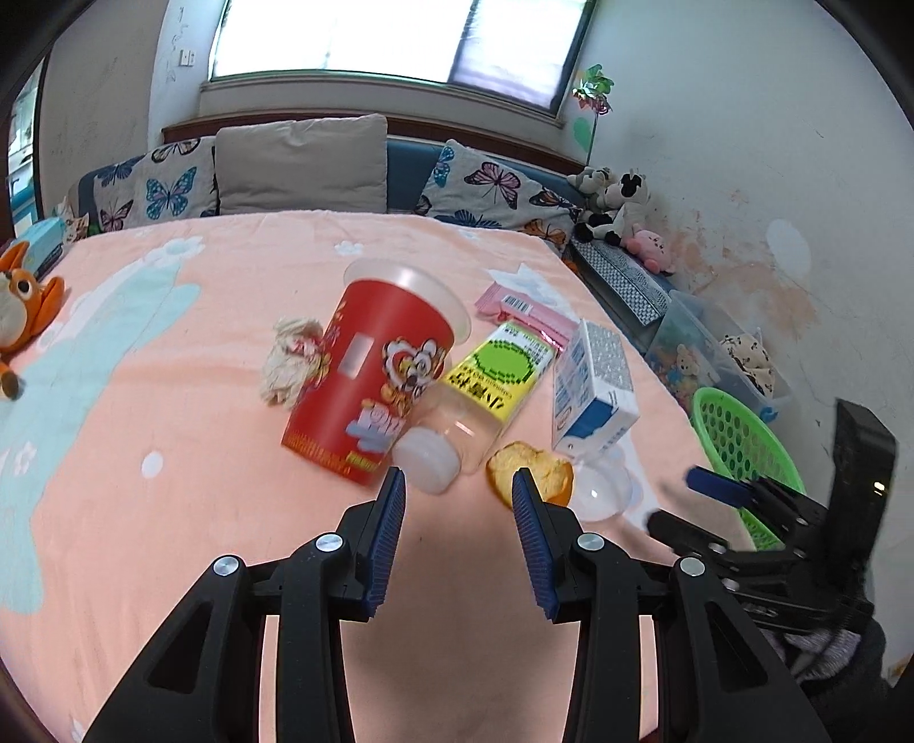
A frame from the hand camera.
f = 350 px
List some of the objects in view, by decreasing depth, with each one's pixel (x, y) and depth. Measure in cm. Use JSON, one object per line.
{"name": "butterfly print pillow", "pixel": [466, 187], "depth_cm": 106.6}
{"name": "grey cushion", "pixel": [338, 164], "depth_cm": 90.1}
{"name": "clear plastic storage box", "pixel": [686, 353], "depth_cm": 81.4}
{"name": "green plastic basket", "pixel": [738, 445], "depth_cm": 43.7}
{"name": "pink snack package", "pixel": [498, 304], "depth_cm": 34.9}
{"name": "clear plastic cup", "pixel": [603, 488], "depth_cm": 25.2}
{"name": "blue white carton", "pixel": [595, 403], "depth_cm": 22.5}
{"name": "clear plastic bottle", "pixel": [458, 419], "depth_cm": 21.5}
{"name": "bread piece", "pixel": [553, 476], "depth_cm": 20.8}
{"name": "red paper bucket", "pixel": [391, 332], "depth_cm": 18.0}

